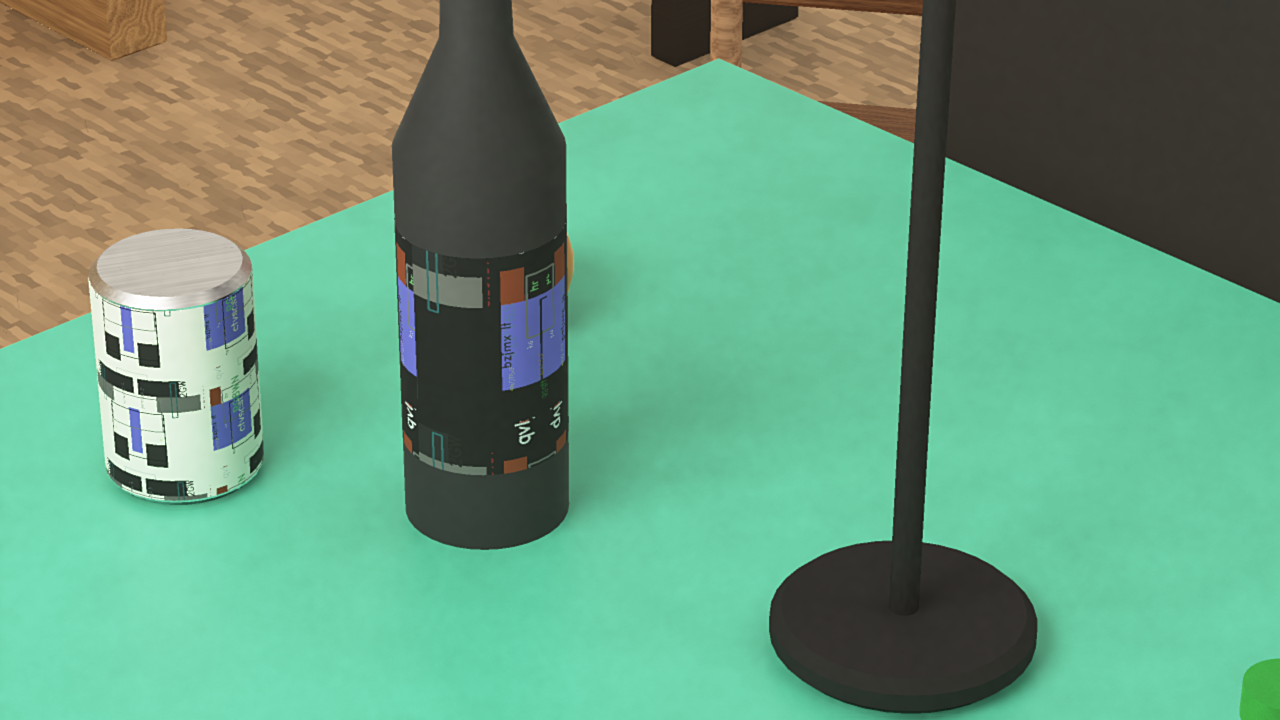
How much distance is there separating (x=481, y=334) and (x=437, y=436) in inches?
2.35

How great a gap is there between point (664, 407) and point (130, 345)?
27.2 centimetres

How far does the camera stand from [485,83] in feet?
4.580

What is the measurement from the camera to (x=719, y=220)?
1.774m

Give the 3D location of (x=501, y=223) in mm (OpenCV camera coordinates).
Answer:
(-59, -59, 1412)

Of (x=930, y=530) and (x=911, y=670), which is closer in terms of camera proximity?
(x=911, y=670)

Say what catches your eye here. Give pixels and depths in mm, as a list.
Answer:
- can (177, 365): 1484 mm

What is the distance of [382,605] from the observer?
4.772ft

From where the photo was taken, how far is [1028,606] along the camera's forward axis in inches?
56.18

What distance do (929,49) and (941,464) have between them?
0.313m

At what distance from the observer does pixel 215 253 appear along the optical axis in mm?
1506

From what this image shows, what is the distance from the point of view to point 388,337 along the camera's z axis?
1.662 m

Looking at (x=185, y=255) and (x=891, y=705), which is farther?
(x=185, y=255)

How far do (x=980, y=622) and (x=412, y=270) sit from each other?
29.0 centimetres

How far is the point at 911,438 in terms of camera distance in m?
1.375

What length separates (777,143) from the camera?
6.087 feet

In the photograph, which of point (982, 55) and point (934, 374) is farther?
point (982, 55)

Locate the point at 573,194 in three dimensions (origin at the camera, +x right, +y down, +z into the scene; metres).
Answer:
(-0.036, -0.090, 1.800)
